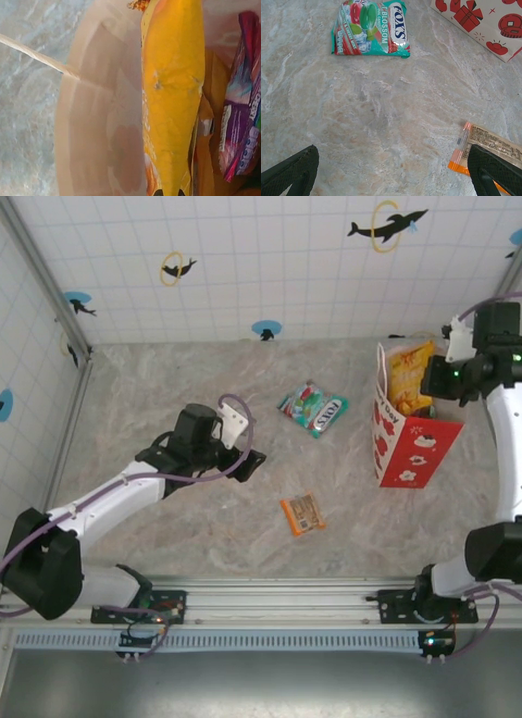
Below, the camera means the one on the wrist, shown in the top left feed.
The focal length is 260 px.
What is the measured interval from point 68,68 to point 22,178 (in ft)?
1.30

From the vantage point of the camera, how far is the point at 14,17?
57.8cm

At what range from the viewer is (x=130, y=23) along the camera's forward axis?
7.37 inches

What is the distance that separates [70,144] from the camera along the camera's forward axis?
0.537ft

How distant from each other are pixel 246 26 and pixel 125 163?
0.14 meters

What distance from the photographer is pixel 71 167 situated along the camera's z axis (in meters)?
0.16

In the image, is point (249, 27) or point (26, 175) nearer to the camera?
point (249, 27)

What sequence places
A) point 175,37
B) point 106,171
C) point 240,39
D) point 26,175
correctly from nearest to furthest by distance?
point 175,37, point 106,171, point 240,39, point 26,175

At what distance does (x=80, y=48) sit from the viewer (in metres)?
0.17

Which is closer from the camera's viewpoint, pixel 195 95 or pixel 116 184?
pixel 195 95

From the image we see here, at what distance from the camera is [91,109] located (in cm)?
18.2

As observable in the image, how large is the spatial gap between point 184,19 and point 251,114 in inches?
5.78

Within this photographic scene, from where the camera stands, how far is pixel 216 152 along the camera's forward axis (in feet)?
0.79

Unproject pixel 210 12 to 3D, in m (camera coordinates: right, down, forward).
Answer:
(0.062, -0.067, 0.201)

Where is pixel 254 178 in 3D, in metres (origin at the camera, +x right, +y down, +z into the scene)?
(0.137, 0.090, 0.273)

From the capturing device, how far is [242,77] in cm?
19.3

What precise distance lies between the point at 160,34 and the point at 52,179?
45.0 centimetres

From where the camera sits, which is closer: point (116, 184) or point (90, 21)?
point (90, 21)

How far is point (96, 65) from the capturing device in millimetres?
183

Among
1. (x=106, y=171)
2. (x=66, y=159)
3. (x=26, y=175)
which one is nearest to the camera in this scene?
(x=66, y=159)

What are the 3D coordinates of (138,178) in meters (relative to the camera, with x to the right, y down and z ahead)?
(0.007, 0.067, 0.216)

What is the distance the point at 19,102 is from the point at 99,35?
15.96 inches

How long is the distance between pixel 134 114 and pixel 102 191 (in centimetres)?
7.5
